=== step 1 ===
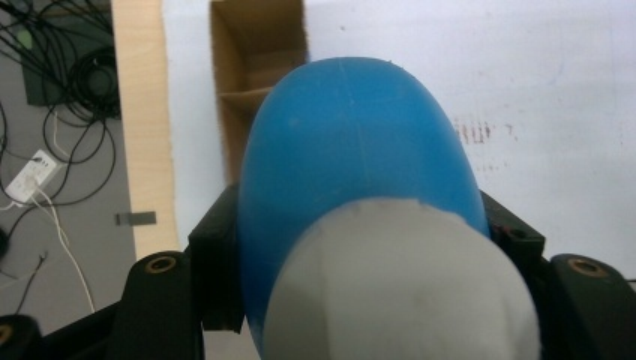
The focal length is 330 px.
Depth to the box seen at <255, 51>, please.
I'd estimate 48.6cm.
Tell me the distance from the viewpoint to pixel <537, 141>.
Its depth is about 48.6cm.
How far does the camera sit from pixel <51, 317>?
The camera is 123.4cm from pixel <51, 317>.
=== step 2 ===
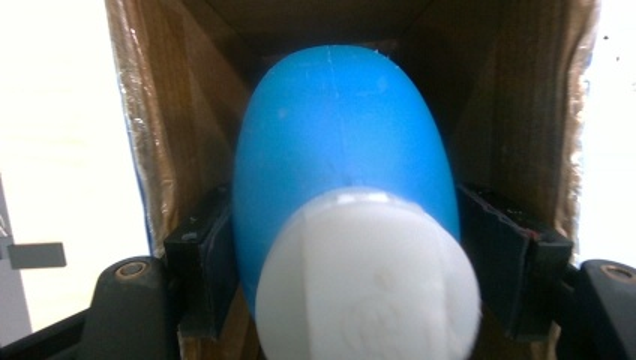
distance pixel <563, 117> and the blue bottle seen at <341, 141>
Approximately 5.0cm.
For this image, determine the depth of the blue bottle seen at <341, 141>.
Roughly 7.1cm.
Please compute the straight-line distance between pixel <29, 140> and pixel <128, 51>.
Somewhere around 27.5cm.
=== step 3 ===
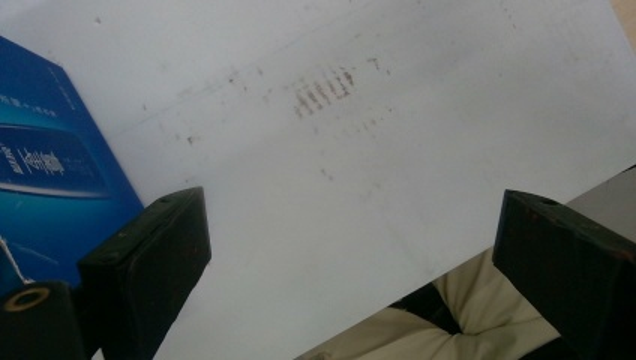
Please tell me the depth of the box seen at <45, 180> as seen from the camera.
22.1cm from the camera.
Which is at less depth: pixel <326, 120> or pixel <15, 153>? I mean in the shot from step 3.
Closer: pixel <15, 153>
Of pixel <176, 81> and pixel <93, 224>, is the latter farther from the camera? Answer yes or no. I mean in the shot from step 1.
yes
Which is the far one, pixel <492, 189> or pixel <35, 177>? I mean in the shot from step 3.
That's pixel <492, 189>.
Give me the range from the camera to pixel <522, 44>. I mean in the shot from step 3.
Approximately 36.7cm.
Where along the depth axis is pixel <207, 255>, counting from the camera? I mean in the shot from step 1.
I'd say 8.4cm.
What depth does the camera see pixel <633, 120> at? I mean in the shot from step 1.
The camera is 48.0cm from pixel <633, 120>.
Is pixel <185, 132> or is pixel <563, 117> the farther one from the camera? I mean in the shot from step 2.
pixel <185, 132>
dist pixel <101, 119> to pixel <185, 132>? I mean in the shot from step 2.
Approximately 20.1cm.
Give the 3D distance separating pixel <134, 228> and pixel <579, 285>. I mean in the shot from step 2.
About 28.8cm.
